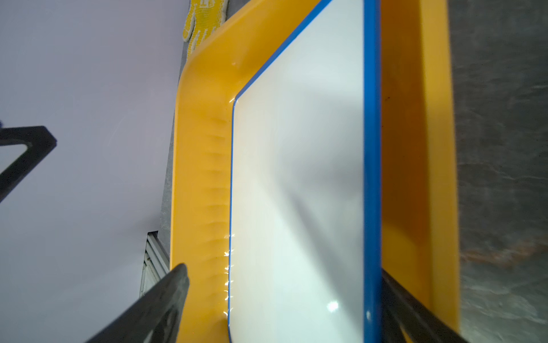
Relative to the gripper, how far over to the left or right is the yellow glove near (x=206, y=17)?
left: 11.6 centimeters
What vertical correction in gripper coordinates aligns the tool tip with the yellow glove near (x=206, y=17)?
up: 15.4 centimeters
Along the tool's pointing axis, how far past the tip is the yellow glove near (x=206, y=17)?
32.4 centimeters
